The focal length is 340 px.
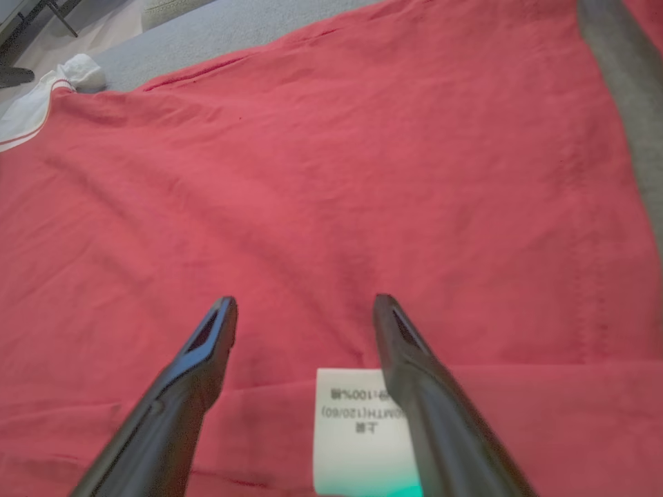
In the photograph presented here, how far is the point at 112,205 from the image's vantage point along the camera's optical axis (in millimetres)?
174

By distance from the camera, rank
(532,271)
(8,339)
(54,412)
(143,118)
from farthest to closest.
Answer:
1. (143,118)
2. (8,339)
3. (54,412)
4. (532,271)

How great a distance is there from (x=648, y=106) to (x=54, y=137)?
0.994 ft

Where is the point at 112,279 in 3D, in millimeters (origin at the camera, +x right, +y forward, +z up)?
(-102, 149, -14)

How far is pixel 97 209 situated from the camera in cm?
17.7

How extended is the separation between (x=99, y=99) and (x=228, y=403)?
0.215 m

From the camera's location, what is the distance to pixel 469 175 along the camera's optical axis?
122mm

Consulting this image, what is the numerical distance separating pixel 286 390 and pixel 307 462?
21 millimetres

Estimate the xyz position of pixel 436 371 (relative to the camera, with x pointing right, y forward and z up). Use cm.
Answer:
(2.4, 7.7, -2.8)

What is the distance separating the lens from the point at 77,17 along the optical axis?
1.823 meters

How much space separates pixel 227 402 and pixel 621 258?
0.124m

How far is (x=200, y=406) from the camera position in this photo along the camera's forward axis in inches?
2.88

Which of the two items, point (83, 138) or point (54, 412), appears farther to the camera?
point (83, 138)

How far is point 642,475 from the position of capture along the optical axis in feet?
0.256

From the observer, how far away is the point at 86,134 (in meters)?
0.206

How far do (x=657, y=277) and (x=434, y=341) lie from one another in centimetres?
5.9

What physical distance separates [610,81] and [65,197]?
0.263m

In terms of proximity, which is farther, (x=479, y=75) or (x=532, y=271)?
(x=479, y=75)

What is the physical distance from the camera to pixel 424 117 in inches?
5.49

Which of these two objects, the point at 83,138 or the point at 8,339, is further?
the point at 83,138

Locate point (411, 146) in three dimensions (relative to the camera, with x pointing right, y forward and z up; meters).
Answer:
(0.029, 0.134, 0.038)

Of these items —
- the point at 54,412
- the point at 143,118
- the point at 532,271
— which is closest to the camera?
the point at 532,271

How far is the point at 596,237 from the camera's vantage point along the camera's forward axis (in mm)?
102
